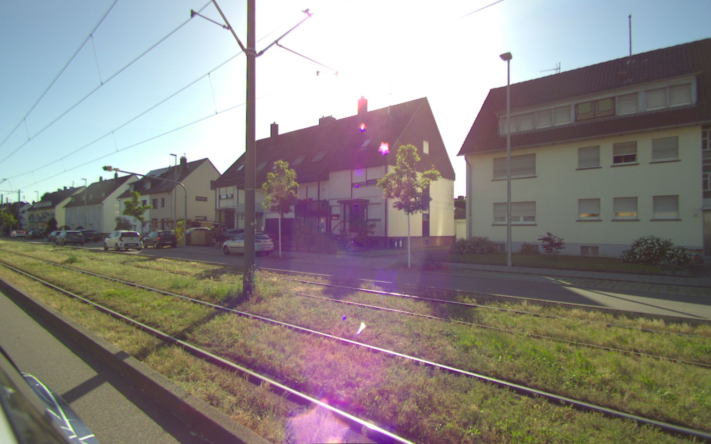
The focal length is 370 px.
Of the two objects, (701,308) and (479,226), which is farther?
(479,226)

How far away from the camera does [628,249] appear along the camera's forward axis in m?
17.8

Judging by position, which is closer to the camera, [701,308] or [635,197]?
[701,308]

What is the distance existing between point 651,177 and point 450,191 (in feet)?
59.7

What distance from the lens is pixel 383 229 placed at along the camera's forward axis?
1073 inches

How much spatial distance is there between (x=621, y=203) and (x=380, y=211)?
14410 mm

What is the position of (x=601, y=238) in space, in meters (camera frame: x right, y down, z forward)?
(12.59, 0.87, 18.52)

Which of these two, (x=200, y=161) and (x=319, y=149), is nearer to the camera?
(x=319, y=149)

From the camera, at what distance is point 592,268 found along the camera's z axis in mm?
13655

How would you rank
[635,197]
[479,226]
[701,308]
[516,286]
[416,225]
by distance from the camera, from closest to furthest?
[701,308], [516,286], [635,197], [479,226], [416,225]

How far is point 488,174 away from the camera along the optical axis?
22.3m

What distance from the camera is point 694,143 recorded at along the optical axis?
53.6 ft

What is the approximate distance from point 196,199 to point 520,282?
163 ft

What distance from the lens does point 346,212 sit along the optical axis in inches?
1148

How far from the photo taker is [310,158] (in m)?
33.8

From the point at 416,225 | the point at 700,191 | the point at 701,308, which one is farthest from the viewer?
the point at 416,225

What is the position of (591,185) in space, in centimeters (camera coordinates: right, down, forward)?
(1231, -173, 1884)

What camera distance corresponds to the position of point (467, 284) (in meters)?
10.2

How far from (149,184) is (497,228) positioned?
51.5 m

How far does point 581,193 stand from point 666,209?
3.47m

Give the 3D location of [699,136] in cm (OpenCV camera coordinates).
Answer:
(1536, -360, 1624)

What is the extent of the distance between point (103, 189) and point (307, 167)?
6084 centimetres

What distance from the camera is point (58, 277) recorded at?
36.1ft
